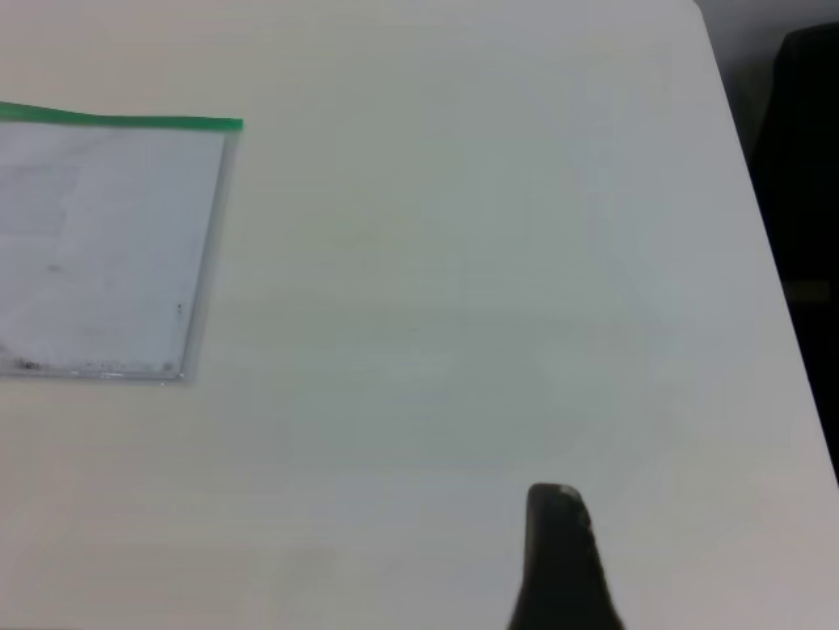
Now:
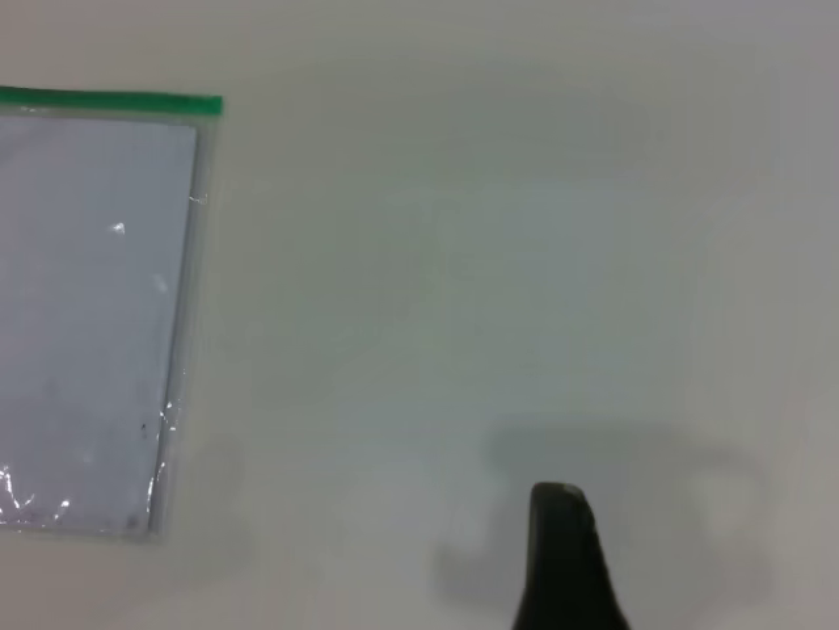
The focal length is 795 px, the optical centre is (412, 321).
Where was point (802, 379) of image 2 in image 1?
[652, 273]
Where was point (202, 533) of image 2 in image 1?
[221, 374]
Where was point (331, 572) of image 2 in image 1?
[320, 397]
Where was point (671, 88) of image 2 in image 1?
[546, 116]
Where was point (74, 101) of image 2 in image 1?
[138, 119]
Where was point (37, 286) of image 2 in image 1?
[103, 223]
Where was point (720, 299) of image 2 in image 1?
[591, 228]
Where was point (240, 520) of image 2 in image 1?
[251, 365]
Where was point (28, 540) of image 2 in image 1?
[82, 381]
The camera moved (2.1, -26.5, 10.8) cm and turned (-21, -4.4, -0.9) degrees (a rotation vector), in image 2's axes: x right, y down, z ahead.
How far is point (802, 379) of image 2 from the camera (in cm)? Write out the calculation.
In image 1: (652, 273)
Lens distortion: small
Corrected for the turn = (652, 273) rotated by (21, 4.4, 0.9) degrees = (752, -42)
Parallax in y = -42 - 379 = -421 px
Pixels from centre = -42 - 321 = -363 px
Depth = (focal length · move down - pixels from centre · move ahead) / parallax = (795 · (-26.5) - (-363) · 10.8) / (-421) = (-21067.5 - (-3920.4)) / (-421) = -17147.1 / (-421) = 40.7 cm
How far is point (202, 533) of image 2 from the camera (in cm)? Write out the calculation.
In image 1: (221, 374)
Lens distortion: small
Corrected for the turn = (221, 374) rotated by (21, 4.4, 0.9) degrees = (280, 74)
Parallax in y = 74 - 533 = -459 px
Pixels from centre = 74 - 321 = -247 px
Depth = (focal length · move down - pixels from centre · move ahead) / parallax = (795 · (-26.5) - (-247) · 10.8) / (-459) = (-21067.5 - (-2667.6)) / (-459) = -18399.9 / (-459) = 40.1 cm
